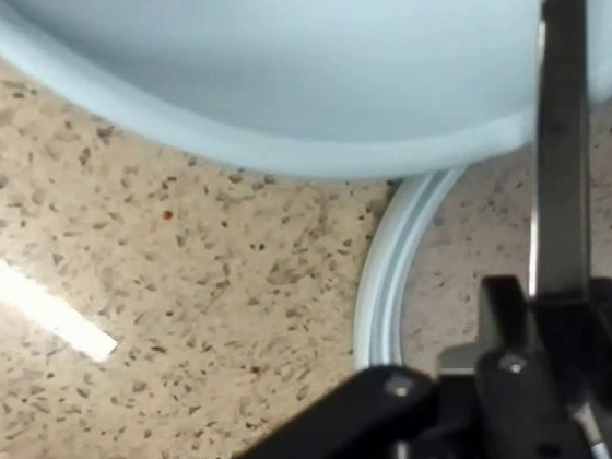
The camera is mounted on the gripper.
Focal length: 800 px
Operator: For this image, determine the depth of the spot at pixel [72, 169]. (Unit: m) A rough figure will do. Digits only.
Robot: 0.22
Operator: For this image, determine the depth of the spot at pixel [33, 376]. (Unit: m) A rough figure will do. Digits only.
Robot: 0.24
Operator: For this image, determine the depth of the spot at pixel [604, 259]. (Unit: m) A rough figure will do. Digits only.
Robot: 0.28
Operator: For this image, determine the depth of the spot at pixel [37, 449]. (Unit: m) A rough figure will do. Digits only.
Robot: 0.24
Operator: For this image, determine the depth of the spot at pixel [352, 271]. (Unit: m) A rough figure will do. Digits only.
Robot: 0.25
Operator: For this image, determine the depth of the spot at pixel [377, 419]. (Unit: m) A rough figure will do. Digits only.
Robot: 0.11
